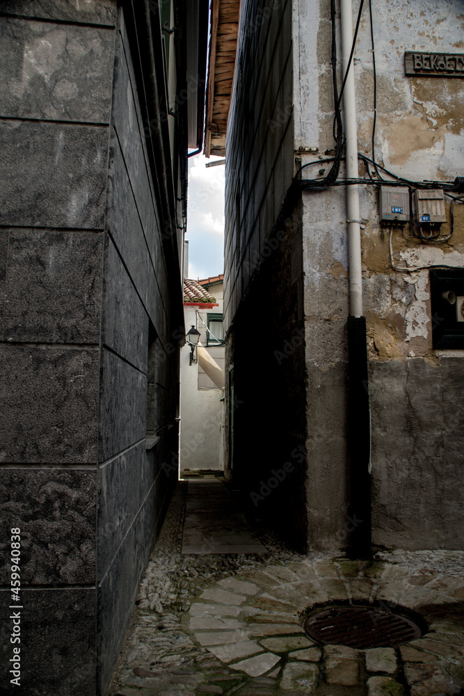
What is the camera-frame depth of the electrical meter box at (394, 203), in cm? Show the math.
Edges: (394, 186), (394, 220)
True span across the line of sight: about 30.3 cm
Apparent span = 220 - 186 = 34 px
Focal length: about 450 px
Depth = focal length * true span / apparent span = 450 * 30.3 / 34 = 401.0 cm
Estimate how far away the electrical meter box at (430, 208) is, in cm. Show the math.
Edges: (430, 189), (430, 222)
True span across the line of sight: about 29.9 cm
Apparent span = 222 - 189 = 33 px
Depth = focal length * true span / apparent span = 450 * 29.9 / 33 = 407.7 cm
